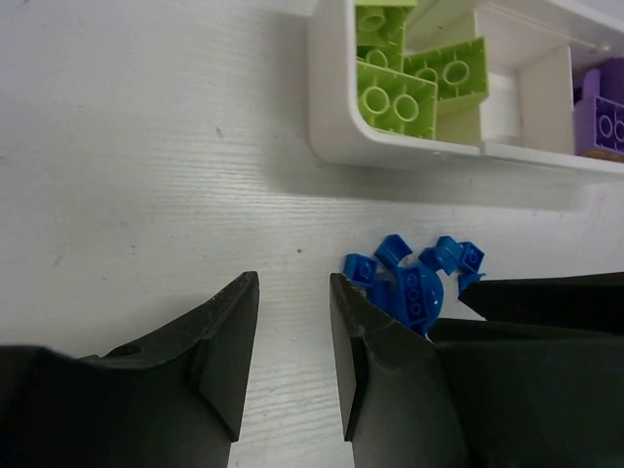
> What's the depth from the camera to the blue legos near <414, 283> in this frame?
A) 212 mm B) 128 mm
A) 212 mm
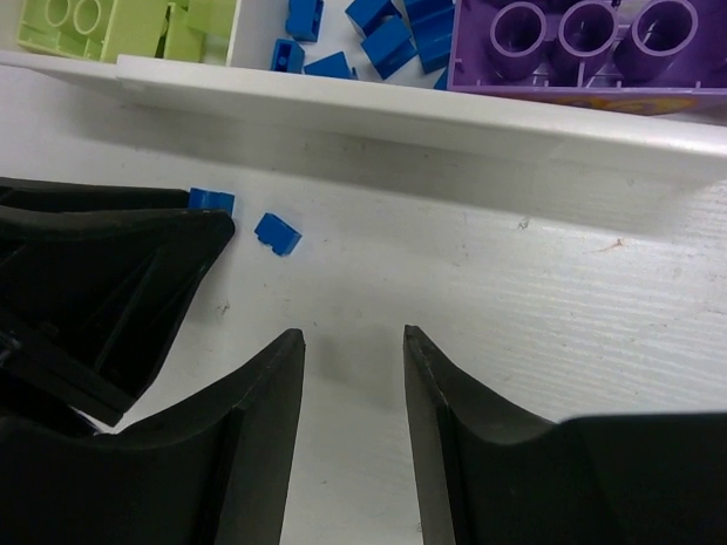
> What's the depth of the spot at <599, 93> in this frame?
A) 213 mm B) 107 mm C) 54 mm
B) 107 mm
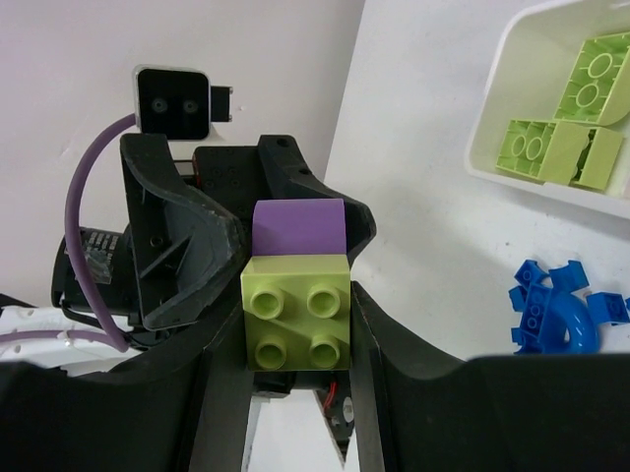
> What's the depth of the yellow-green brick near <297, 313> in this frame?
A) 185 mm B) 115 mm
B) 115 mm
